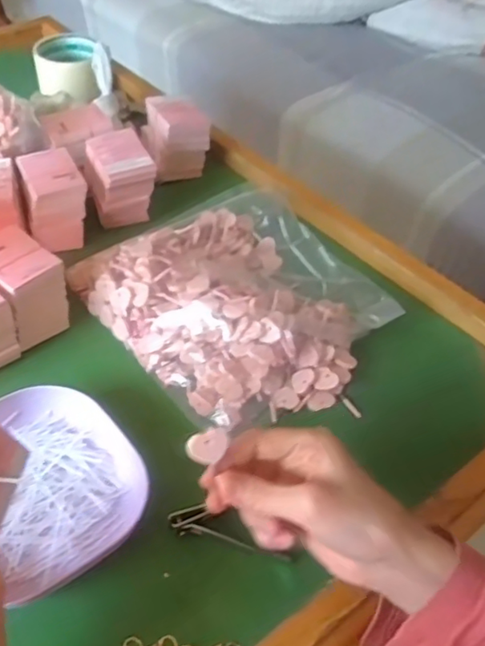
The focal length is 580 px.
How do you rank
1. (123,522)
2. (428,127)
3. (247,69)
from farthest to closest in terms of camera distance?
(247,69) → (428,127) → (123,522)

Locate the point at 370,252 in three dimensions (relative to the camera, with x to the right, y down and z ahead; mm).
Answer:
(118, -63, 571)

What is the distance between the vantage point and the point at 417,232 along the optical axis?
1.073 meters

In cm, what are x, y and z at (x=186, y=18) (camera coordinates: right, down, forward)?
(-13.5, -67.8, 140.4)

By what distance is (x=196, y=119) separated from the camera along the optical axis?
2.043 ft

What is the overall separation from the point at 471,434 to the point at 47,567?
0.351m

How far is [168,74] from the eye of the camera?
1368 mm

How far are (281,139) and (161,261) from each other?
0.775 metres

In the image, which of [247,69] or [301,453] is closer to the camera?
[301,453]

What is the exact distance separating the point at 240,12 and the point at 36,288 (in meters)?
1.138

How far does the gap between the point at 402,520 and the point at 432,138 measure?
3.022 ft

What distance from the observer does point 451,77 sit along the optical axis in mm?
1272

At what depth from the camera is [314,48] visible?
4.135ft

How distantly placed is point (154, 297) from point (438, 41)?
1.099 m

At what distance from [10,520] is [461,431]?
0.366 metres

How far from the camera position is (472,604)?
0.290 meters

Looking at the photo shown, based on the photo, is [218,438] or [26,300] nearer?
[218,438]

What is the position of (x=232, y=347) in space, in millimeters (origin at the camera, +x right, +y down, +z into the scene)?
(-9, 21, 455)

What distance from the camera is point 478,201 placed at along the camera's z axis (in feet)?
3.311

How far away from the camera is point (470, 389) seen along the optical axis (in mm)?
491

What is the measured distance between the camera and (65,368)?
46.7cm

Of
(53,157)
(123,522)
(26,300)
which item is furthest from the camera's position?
(53,157)

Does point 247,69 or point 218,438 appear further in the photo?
point 247,69
